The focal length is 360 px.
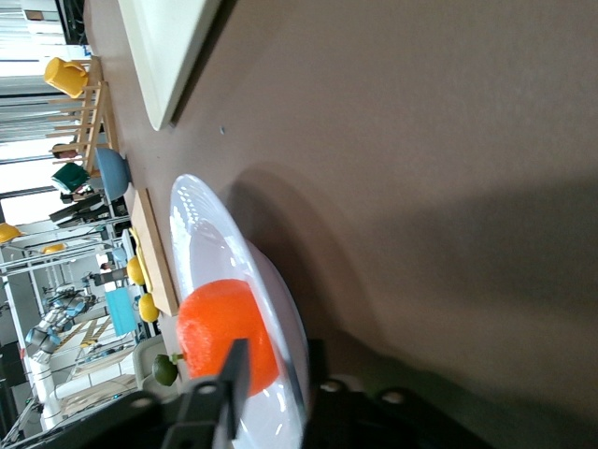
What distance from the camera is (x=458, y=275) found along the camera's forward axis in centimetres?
10.7

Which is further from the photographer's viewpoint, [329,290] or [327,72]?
[329,290]

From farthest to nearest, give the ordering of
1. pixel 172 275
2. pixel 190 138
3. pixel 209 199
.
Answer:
1. pixel 172 275
2. pixel 190 138
3. pixel 209 199

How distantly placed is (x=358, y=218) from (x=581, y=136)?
0.079 m

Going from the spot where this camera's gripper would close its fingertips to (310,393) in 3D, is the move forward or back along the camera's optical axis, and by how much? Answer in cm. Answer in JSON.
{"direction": "back", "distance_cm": 3.9}

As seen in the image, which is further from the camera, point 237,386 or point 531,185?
point 237,386

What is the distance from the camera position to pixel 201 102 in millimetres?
276

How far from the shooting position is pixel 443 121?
0.100m

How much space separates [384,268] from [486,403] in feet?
0.173

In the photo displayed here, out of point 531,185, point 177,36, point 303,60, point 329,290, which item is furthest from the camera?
point 177,36

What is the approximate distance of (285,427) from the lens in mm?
221

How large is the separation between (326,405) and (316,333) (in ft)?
0.295

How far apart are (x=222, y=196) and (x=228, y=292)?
10.1cm

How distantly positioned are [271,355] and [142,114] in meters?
0.463

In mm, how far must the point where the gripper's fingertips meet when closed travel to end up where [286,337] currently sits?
13

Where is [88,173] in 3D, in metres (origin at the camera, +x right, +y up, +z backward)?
(-0.595, 0.146, -1.002)

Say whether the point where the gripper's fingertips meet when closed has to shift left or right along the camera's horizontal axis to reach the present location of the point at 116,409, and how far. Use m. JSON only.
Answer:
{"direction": "left", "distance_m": 0.044}

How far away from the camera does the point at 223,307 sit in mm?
196

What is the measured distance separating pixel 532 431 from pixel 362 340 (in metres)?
0.072

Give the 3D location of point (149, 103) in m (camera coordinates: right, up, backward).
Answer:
(-0.160, 0.130, -0.381)

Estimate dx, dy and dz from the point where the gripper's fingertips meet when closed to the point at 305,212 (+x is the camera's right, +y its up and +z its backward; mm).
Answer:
(13, 66, -14)

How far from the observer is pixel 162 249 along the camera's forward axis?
2.126 feet

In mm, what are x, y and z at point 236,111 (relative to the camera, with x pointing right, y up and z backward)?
(-40, 70, -222)

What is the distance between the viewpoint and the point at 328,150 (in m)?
0.150

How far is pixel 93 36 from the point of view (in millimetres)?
863

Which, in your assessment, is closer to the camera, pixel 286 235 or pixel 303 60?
pixel 303 60

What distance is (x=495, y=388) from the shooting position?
104 mm
